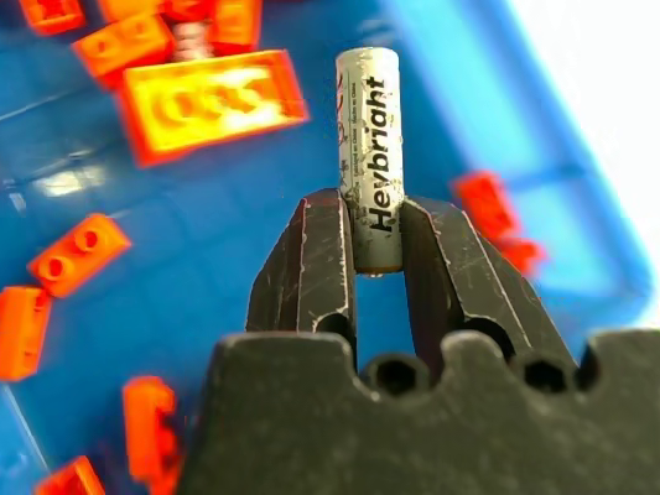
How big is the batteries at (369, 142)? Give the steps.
Physical size ≈ 5.0 cm
Edges: (366, 47), (375, 273)
Size in the image = √((375 − 366)² + (273 − 47)²) = 226 px
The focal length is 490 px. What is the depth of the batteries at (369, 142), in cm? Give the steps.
Depth = focal length × physical size / size in the image = 490 × 5.0 / 226 = 10.8 cm
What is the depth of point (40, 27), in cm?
18.3
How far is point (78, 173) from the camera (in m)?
0.18
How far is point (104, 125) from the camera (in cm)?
18.5
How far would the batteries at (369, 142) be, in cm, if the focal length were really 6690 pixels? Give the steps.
Depth = focal length × physical size / size in the image = 6690 × 5.0 / 226 = 148.0 cm
